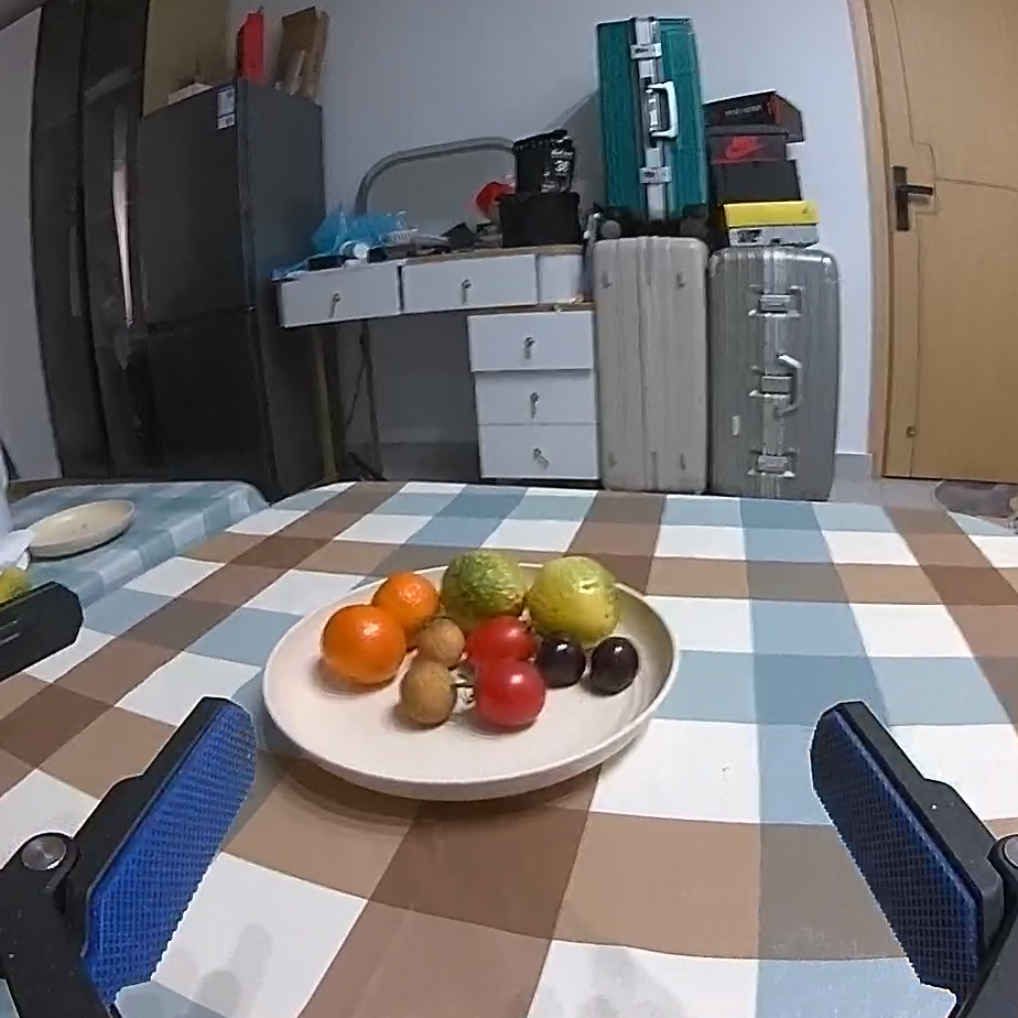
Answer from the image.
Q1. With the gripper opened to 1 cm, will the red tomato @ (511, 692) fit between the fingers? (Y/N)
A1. N

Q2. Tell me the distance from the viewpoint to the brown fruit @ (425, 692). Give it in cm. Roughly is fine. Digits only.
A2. 28

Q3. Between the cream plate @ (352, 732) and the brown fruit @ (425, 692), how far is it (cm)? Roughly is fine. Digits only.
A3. 4

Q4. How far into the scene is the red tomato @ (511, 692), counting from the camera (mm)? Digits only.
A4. 278

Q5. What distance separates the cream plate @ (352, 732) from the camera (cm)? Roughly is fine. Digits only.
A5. 28

